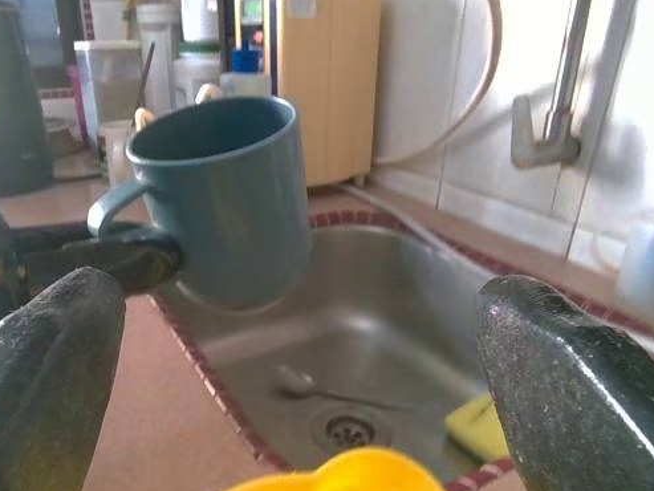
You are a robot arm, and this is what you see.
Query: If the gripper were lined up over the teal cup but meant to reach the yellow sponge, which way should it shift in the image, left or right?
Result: right
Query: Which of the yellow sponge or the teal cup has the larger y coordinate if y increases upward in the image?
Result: the teal cup
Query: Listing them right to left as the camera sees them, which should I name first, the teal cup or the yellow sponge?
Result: the yellow sponge
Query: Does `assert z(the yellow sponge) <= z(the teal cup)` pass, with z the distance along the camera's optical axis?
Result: no
